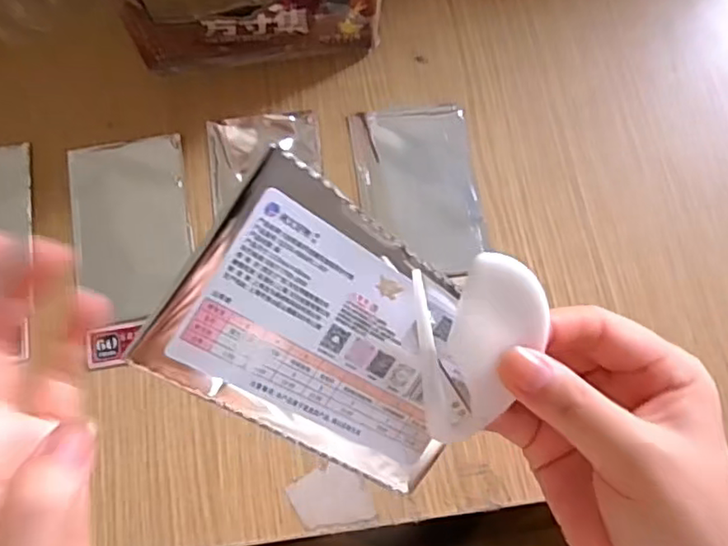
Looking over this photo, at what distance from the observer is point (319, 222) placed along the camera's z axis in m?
0.182

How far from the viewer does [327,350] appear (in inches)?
7.65

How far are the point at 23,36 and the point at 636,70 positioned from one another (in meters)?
0.430

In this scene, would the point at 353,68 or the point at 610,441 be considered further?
the point at 353,68

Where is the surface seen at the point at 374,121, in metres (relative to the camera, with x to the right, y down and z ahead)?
(0.007, -0.102, 0.416)

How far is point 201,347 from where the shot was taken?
17.6cm

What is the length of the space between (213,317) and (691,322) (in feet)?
1.030

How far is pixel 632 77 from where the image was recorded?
0.430 meters

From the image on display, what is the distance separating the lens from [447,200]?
0.398 meters

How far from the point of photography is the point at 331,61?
1.416 ft

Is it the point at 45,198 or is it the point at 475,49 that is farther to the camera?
the point at 475,49

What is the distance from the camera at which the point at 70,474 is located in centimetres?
17.1

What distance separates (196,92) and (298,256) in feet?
0.927

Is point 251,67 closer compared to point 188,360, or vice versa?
point 188,360

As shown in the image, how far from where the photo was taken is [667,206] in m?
0.401

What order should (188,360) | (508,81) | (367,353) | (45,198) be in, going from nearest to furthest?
1. (188,360)
2. (367,353)
3. (45,198)
4. (508,81)

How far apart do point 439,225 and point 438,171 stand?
3.8cm

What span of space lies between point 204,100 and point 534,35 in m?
0.236

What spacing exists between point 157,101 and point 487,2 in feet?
0.806

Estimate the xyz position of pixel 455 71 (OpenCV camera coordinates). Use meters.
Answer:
(0.063, -0.140, 0.429)

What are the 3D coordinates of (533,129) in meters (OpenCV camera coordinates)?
(0.114, -0.096, 0.418)

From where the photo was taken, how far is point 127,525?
335 millimetres

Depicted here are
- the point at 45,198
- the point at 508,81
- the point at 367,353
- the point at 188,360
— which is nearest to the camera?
the point at 188,360
